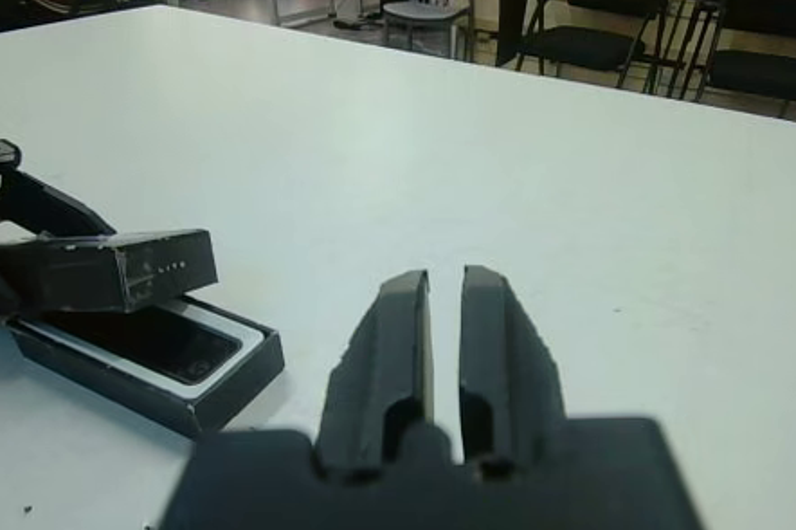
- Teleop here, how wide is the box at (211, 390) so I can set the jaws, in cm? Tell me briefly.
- To fit around the box at (211, 390), the fingers should spread 4.6cm.
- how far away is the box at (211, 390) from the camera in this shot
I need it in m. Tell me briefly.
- Relative to the camera, the box at (211, 390) sits at a depth of 0.199m.
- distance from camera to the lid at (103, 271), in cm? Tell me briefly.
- The lid at (103, 271) lies at roughly 20.6cm from the camera.
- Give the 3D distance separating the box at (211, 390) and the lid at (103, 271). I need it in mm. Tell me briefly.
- The vector from the box at (211, 390) to the lid at (103, 271) has a length of 64mm.
